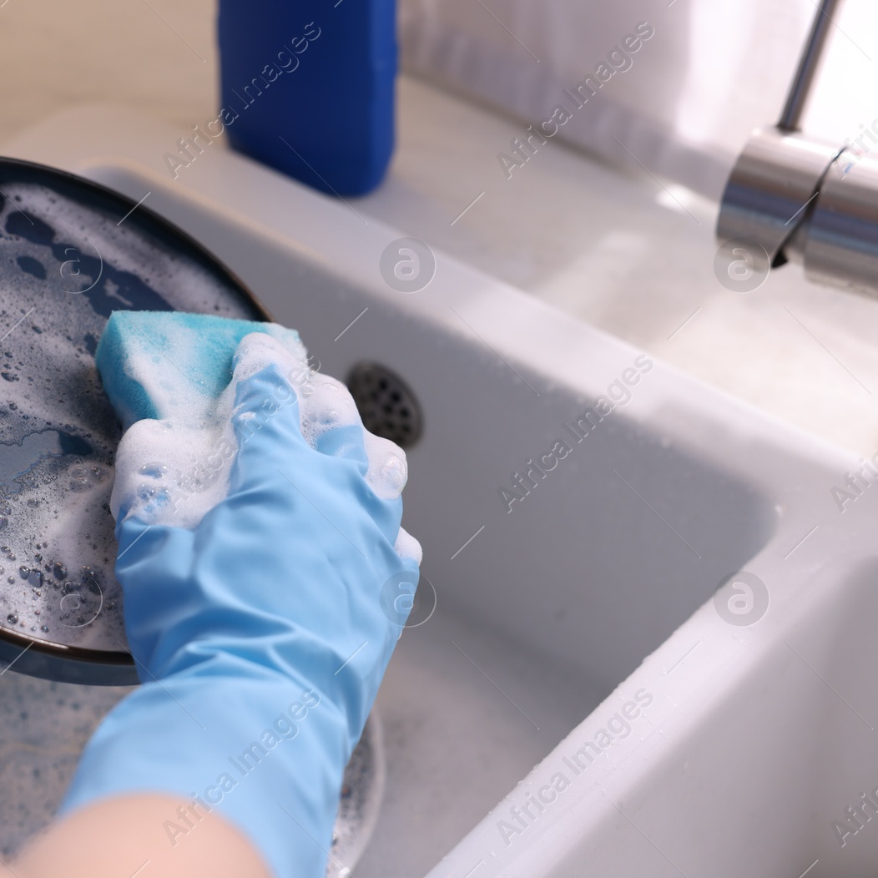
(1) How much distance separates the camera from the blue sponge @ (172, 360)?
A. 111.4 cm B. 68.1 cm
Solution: B. 68.1 cm
